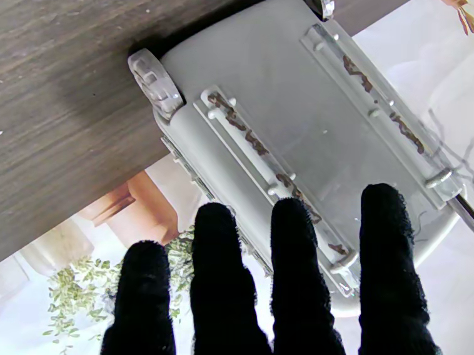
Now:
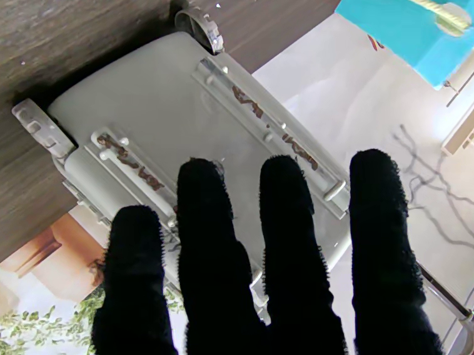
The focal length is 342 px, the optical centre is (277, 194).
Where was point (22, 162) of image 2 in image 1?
[121, 114]
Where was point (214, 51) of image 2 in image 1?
[324, 17]
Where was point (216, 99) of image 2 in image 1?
[323, 68]
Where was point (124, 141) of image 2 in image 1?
[232, 102]
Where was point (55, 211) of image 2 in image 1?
[133, 167]
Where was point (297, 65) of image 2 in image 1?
[382, 44]
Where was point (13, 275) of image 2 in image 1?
[90, 224]
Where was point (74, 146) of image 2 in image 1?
[183, 102]
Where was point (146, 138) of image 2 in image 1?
[253, 101]
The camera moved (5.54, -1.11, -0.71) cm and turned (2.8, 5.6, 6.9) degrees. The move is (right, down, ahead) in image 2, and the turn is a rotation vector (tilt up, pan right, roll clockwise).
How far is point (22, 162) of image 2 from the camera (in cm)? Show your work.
Same point in image 1: (121, 114)
Lens distortion: small
Corrected for the turn = (121, 114) rotated by (-2.8, -5.6, -6.9) degrees = (72, 150)
Shift in x = 72 - 22 = 50 px
Pixels from centre = 72 - 277 = -205 px
Depth = (focal length · move right - pixels from centre · move ahead) / shift = (342 · 5.54 - (-205) · (-0.71)) / 50 = (1894.68 - 145.55) / 50 = 1749.13 / 50 = 35.0 cm
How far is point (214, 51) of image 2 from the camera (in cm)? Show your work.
Same point in image 1: (324, 17)
Lens distortion: small
Corrected for the turn = (324, 17) rotated by (-2.8, -5.6, -6.9) degrees = (270, 36)
Shift in x = 270 - 214 = 56 px
Pixels from centre = 270 - 277 = -7 px
Depth = (focal length · move right - pixels from centre · move ahead) / shift = (342 · 5.54 - (-7) · (-0.71)) / 56 = (1894.68 - 4.97) / 56 = 1889.71 / 56 = 33.7 cm
